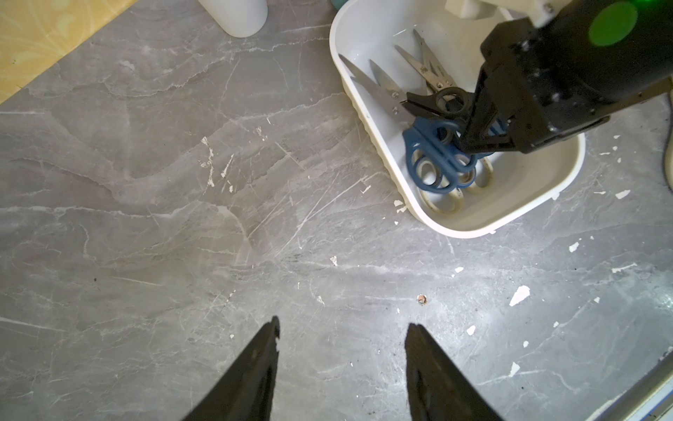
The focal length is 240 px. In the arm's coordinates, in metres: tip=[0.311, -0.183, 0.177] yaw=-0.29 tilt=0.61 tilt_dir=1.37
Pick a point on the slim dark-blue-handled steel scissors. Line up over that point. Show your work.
Slim dark-blue-handled steel scissors: pixel (424, 133)
Spot straight below the gripper: (346, 276)
Offset right in the image ≈ 0.080 m
Offset up in the image ≈ 0.137 m
Image right, in the arm's axes = (cos(yaw), sin(yaw)) = (cos(-0.29), sin(-0.29)) = (0.958, -0.286)
Image up, in the arm's axes = (-sin(yaw), cos(yaw)) = (0.286, 0.958)
Move = offset right * image right + offset up * image up = 0.080 * (0.958, -0.286) + 0.137 * (0.286, 0.958) = (0.116, 0.108) m
New position = tip + move = (0.311, -0.183) + (0.116, 0.108) = (0.427, -0.075) m
Length of the move = sqrt(0.116^2 + 0.108^2) = 0.158 m
Lined up already (within 0.02 m)? 0.158 >= 0.02, so no
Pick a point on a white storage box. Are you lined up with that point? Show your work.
White storage box: pixel (372, 25)
Spot straight below the gripper: (346, 276)
Offset right in the image ≈ 0.031 m
Offset up in the image ≈ 0.262 m
Image right, in the arm's axes = (cos(yaw), sin(yaw)) = (cos(-0.29), sin(-0.29)) = (0.958, -0.286)
Image up, in the arm's axes = (-sin(yaw), cos(yaw)) = (0.286, 0.958)
Move = offset right * image right + offset up * image up = 0.031 * (0.958, -0.286) + 0.262 * (0.286, 0.958) = (0.105, 0.242) m
New position = tip + move = (0.311, -0.183) + (0.105, 0.242) = (0.416, 0.059) m
Length of the move = sqrt(0.105^2 + 0.242^2) = 0.264 m
Lined up (within 0.02 m)? 0.264 >= 0.02, so no
